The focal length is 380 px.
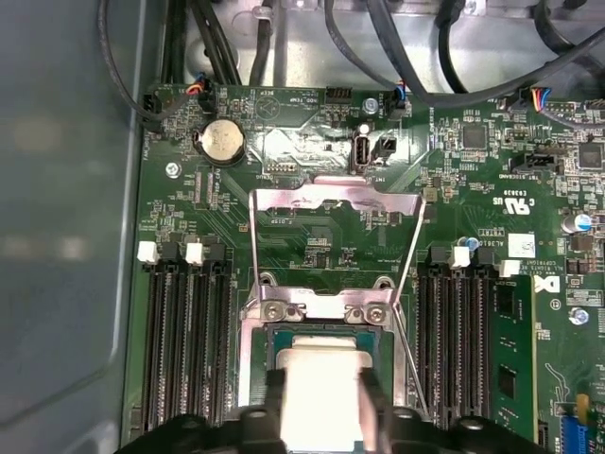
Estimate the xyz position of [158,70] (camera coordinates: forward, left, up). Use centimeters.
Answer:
(19.7, 7.5, 8.5)

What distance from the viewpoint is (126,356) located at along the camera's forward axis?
0.171m

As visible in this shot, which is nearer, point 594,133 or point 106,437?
point 106,437

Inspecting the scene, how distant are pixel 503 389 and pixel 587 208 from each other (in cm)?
9.8

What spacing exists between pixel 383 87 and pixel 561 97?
96 mm

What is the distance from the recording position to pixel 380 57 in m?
0.202

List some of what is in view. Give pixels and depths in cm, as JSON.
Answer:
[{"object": "open socket", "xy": [321, 307], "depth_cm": 16.9}, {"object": "cpu", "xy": [321, 378], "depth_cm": 15.9}]

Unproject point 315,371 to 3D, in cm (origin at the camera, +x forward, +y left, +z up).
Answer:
(16.0, -0.6, -6.0)

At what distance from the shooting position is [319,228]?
179 millimetres

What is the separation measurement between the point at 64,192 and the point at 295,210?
0.093 metres

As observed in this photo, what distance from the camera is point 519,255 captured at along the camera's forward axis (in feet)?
0.586

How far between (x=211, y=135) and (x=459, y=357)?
154 mm

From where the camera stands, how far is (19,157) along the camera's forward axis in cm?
10.4

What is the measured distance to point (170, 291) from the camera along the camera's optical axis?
17.2cm

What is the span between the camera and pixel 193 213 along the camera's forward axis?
7.03 inches

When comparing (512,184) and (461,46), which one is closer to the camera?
(512,184)

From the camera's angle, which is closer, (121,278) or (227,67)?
(121,278)

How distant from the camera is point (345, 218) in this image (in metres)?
0.179
